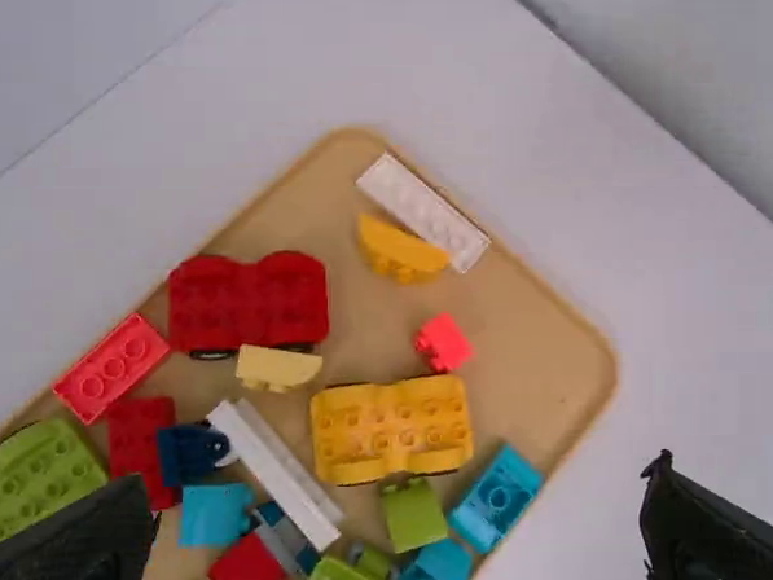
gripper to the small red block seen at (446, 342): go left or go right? right
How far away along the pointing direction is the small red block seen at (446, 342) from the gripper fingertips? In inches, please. 8.0 inches
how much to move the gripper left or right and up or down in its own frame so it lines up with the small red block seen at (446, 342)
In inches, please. 1.2 inches right, 3.1 inches down
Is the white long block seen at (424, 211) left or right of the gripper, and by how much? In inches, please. 0.7 inches right
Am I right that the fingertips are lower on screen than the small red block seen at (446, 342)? yes
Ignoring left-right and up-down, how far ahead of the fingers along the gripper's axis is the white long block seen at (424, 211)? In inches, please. 10.8 inches
